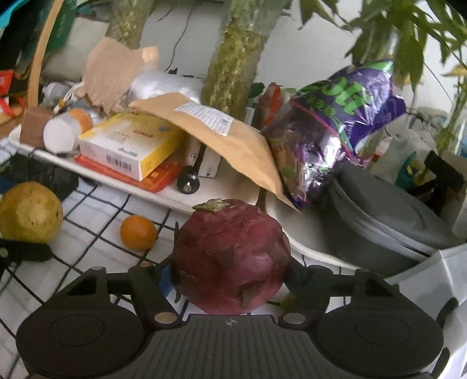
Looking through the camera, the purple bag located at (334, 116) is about 202 millimeters away.
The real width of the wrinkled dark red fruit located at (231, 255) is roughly 60 millimeters.
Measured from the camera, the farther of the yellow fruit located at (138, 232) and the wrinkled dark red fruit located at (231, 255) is the yellow fruit.
